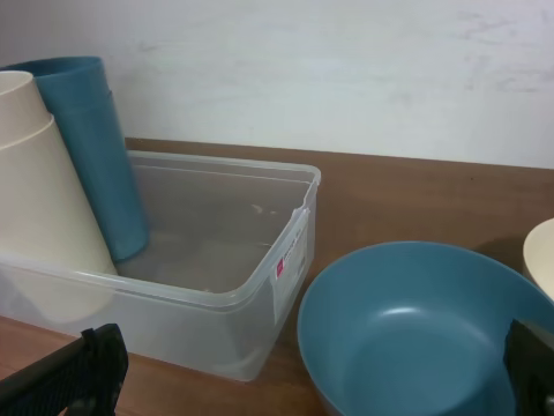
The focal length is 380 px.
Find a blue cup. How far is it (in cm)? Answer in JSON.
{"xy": [69, 76], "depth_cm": 30.4}
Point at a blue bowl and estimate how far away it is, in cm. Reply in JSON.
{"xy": [410, 307], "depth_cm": 31.0}
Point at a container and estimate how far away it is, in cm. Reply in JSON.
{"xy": [197, 307], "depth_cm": 22.5}
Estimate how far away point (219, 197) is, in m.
0.41
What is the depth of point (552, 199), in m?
0.47
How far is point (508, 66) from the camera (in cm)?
50.0
